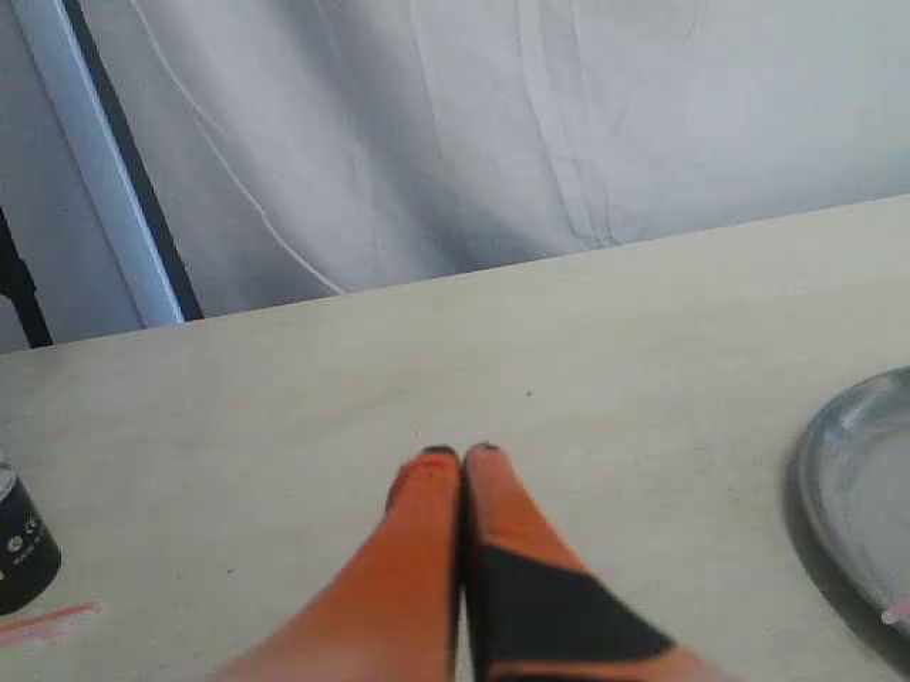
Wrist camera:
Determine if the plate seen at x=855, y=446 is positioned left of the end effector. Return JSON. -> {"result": false}
